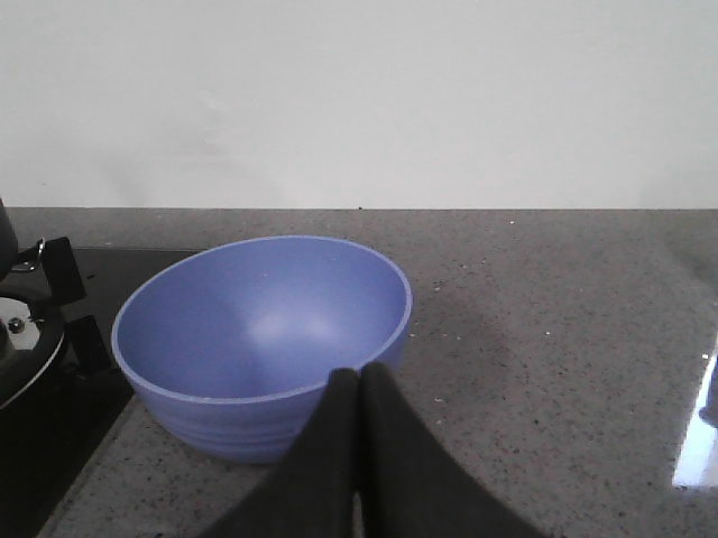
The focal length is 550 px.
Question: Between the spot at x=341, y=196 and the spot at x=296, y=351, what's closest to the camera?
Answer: spot at x=296, y=351

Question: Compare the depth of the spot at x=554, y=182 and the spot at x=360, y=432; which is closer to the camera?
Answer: spot at x=360, y=432

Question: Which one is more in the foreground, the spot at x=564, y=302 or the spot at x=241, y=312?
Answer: spot at x=241, y=312

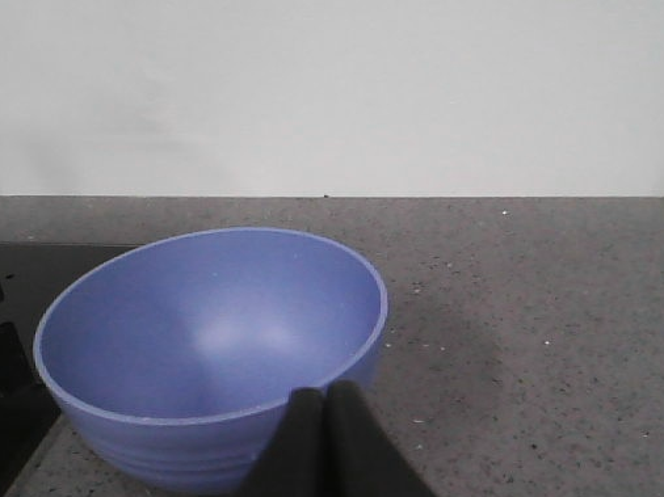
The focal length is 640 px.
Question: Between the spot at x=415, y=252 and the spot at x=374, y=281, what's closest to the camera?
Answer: spot at x=374, y=281

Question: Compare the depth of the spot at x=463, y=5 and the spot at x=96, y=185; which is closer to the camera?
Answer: spot at x=463, y=5

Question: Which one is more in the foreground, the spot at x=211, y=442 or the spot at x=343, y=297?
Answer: spot at x=211, y=442

